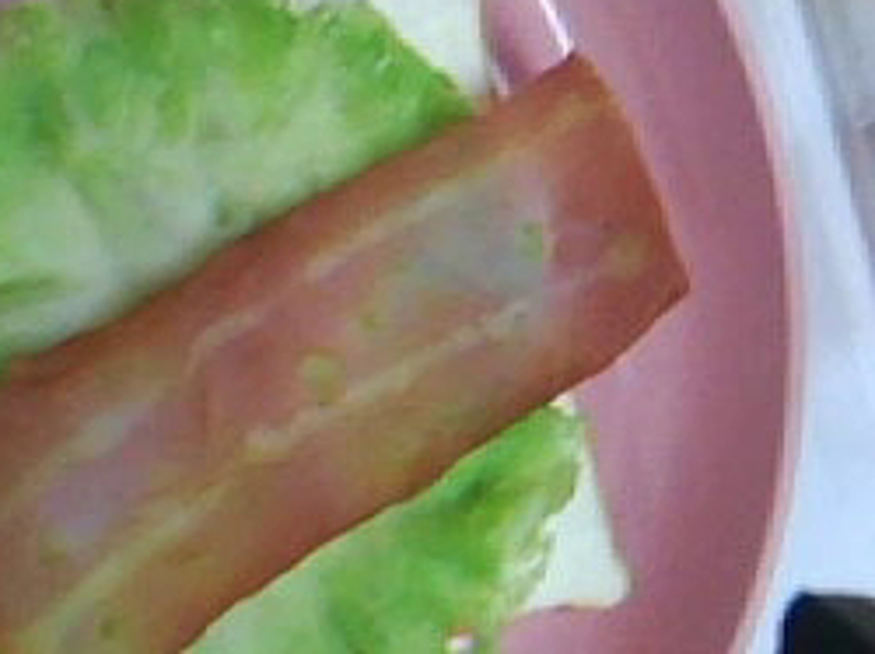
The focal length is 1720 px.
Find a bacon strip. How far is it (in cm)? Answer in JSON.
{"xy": [162, 459], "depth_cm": 22.7}
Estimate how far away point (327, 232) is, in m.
0.240
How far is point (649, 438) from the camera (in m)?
0.285
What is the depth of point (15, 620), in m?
0.219
